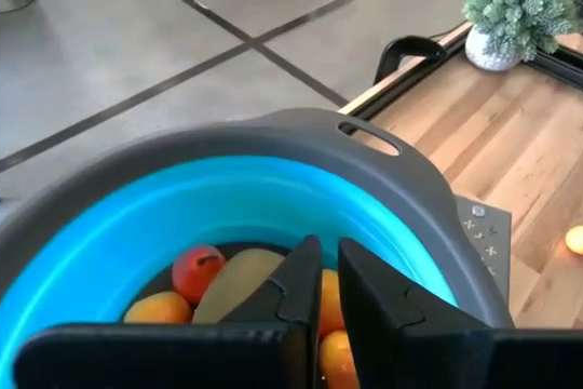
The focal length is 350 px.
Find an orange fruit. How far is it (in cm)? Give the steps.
Position in the image: (163, 307)
Opposite edges: (131, 307), (190, 307)
Size in the image = 190 - 131 = 59 px
Physical size ≈ 2.7 cm
Depth = focal length · physical size / size in the image = 350 · 2.7 / 59 = 16.0 cm
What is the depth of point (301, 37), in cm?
222.8
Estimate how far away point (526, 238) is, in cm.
40.1
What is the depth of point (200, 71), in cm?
196.7
